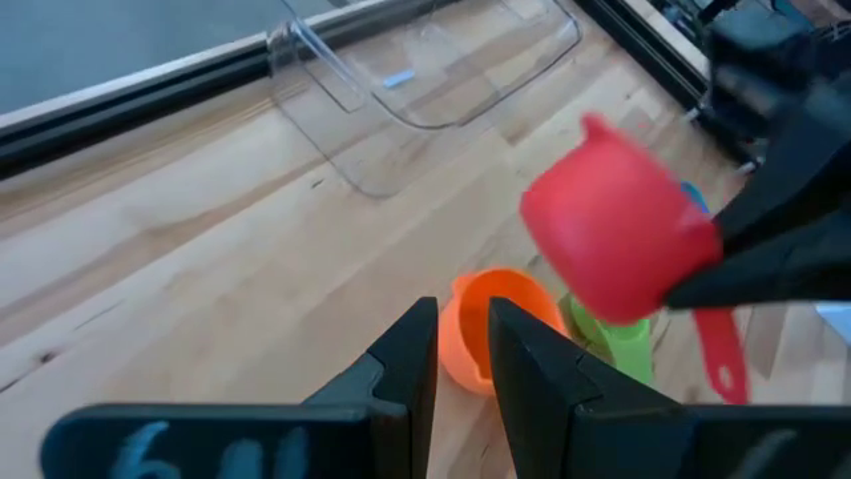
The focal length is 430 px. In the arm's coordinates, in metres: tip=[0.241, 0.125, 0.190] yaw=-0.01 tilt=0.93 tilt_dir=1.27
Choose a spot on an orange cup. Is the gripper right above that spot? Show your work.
Orange cup: at (492, 284)
Going straight down, the gripper lands at: (333, 423)
Gap right in the image ~ 0.095 m
Gap up in the image ~ 0.091 m
Image right, in the arm's axes = (cos(yaw), sin(yaw)) = (cos(-0.01), sin(-0.01)) = (1.000, -0.010)
Image up, in the arm's axes = (-sin(yaw), cos(yaw)) = (0.010, 1.000)
Move = gap right * image right + gap up * image up = 0.095 * (1.000, -0.010) + 0.091 * (0.010, 1.000) = (0.096, 0.090) m
Goal = tip + move = (0.241, 0.125) + (0.096, 0.090) = (0.337, 0.215) m
Length of the move = sqrt(0.096**2 + 0.090**2) = 0.132 m
Lined up (within 0.02 m)? 0.132 >= 0.02, so no
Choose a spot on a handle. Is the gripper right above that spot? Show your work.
Handle: at (722, 378)
Going straight down, the gripper lands at: (333, 423)
Gap right in the image ~ 0.155 m
Gap up in the image ~ 0.007 m
Image right, in the arm's axes = (cos(yaw), sin(yaw)) = (cos(-0.01), sin(-0.01)) = (1.000, -0.010)
Image up, in the arm's axes = (-sin(yaw), cos(yaw)) = (0.010, 1.000)
Move = gap right * image right + gap up * image up = 0.155 * (1.000, -0.010) + 0.007 * (0.010, 1.000) = (0.155, 0.005) m
Goal = tip + move = (0.241, 0.125) + (0.155, 0.005) = (0.396, 0.130) m
Length of the move = sqrt(0.155**2 + 0.005**2) = 0.155 m
Lined up (within 0.02 m)? 0.155 >= 0.02, so no
